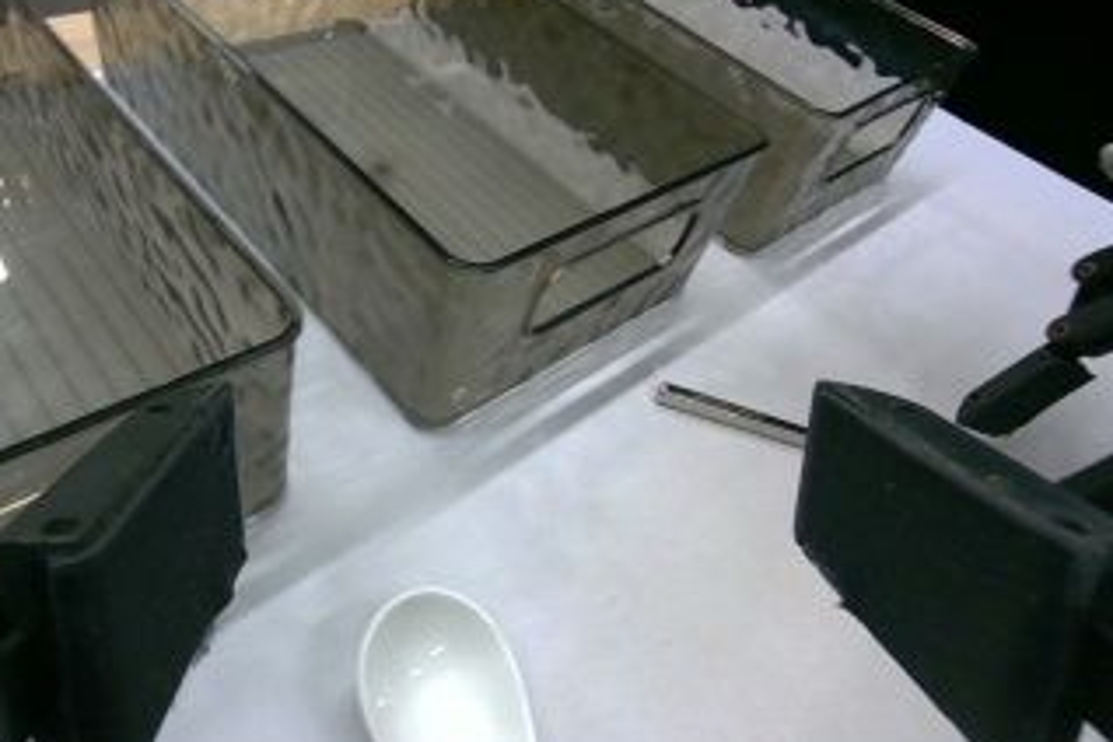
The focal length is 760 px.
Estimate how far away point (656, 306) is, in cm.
32.2
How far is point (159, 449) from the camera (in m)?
0.08
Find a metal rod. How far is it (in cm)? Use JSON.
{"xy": [680, 397], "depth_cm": 28.5}
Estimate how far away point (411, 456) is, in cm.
25.1
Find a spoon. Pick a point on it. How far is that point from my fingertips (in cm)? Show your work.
Where the fingertips would meet: pixel (526, 421), depth ≈ 11.4 cm
Spoon: pixel (442, 698), depth ≈ 20.3 cm
Ahead = object depth − fingertip depth = 20.3 − 11.4 = 8.9 cm
Right of the fingertips ≈ -1.5 cm
Down from the fingertips ≈ 8.0 cm
Distance = √(ahead² + right² + down²) = √(8.9² + (-1.5)² + 8.0²) = 12.1 cm
